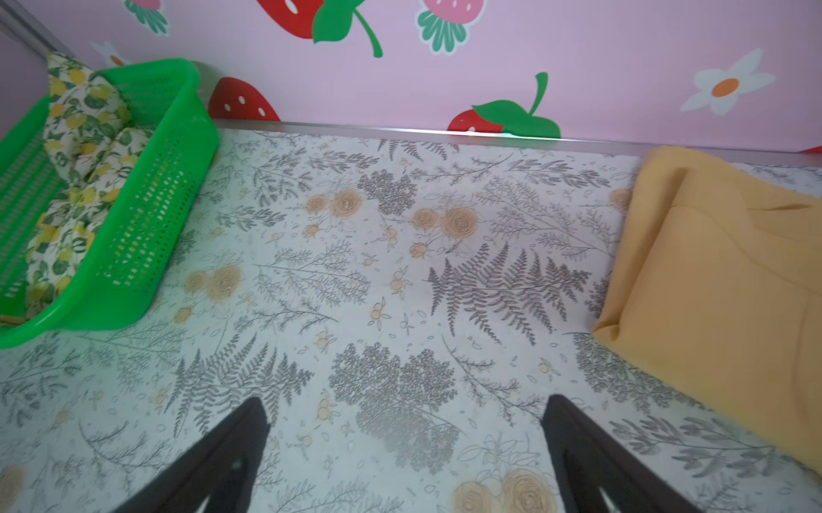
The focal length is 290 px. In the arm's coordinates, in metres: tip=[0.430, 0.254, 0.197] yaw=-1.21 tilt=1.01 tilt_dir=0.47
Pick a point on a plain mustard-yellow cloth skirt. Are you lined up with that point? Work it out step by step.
Plain mustard-yellow cloth skirt: at (720, 275)
Going straight down, the gripper lands at: (440, 429)
Gap right in the picture: about 0.238 m
Gap up in the picture: about 0.105 m
Picture right, in the arm's axes = (cos(yaw), sin(yaw)) = (cos(-1.21), sin(-1.21)) = (0.353, -0.936)
Picture up, in the arm's axes = (-sin(yaw), cos(yaw)) = (0.936, 0.353)
Move = gap right * picture right + gap up * picture up = 0.238 * (0.353, -0.936) + 0.105 * (0.936, 0.353) = (0.182, -0.186) m
Goal = tip + move = (0.430, 0.254) + (0.182, -0.186) = (0.612, 0.068) m
Length of the move = sqrt(0.182^2 + (-0.186)^2) = 0.260 m
Lined up (within 0.02 m)? 0.260 >= 0.02, so no
